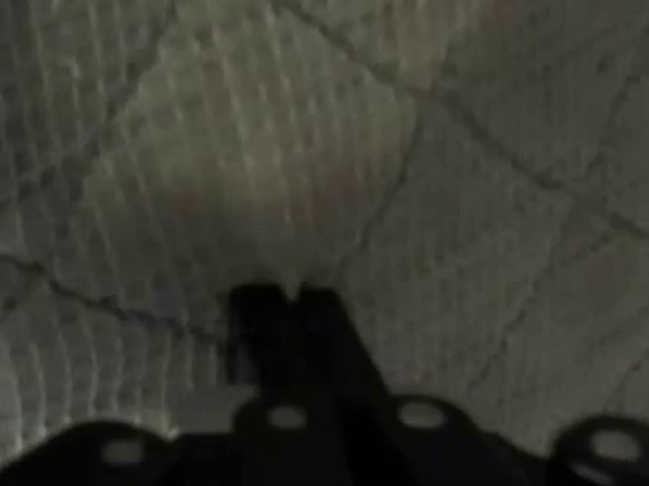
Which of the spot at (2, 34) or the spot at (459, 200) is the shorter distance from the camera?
spot at (2, 34)
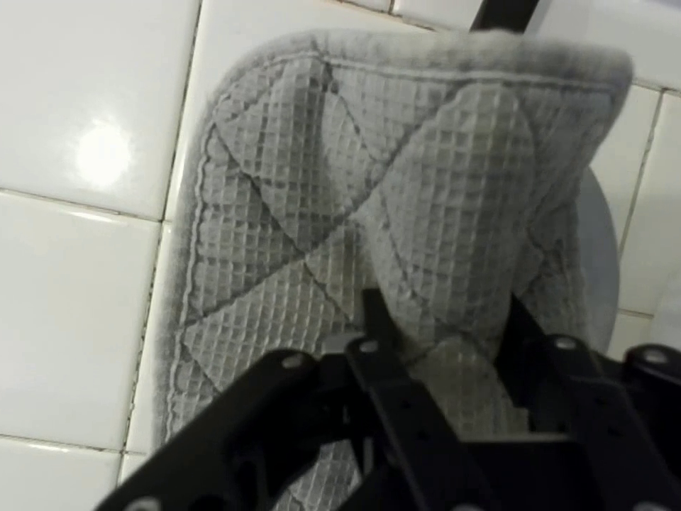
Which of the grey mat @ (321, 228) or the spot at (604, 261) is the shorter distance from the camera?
grey mat @ (321, 228)
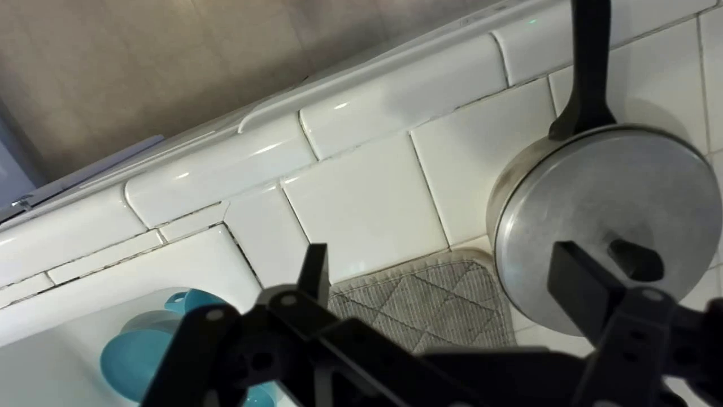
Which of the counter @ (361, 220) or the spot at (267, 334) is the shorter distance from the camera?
spot at (267, 334)
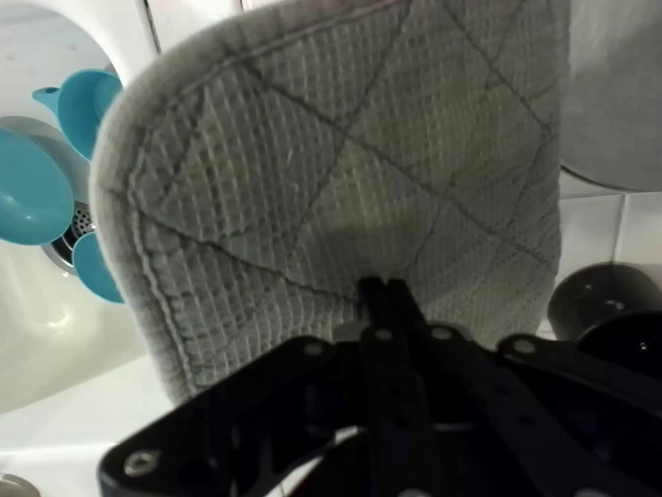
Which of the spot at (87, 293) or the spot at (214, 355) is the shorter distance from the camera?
spot at (214, 355)
